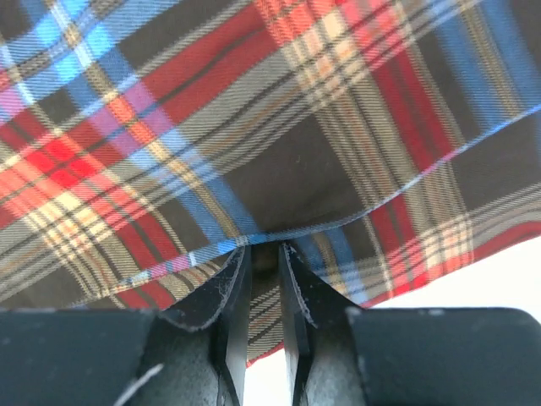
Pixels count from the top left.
Prompt: How far does the shirt seen at [254, 111] sit from the point at [390, 359] (centimeters)? Digits only.
Response: 10.5

Prompt: Camera distance of the shirt seen at [254, 111] (centimeters)? Digits only.
Response: 12.3

Prompt: Which is the far one, the point at [212, 90] or the point at [489, 213]?
Response: point at [489, 213]

Prompt: Distance of the point at [133, 192] from the lens (centimeters)? Digits only.
Response: 13.0

Prompt: Camera-to-point at [493, 254] range (centimeters)? Digits only.
Response: 15.7

Prompt: depth from camera for the point at [235, 170]
[centimeters] Digits only.
Response: 13.0

Prompt: For the log: distance between the point at [321, 104] and the point at [493, 254] (centimeters)? Digits only.
Response: 11.2

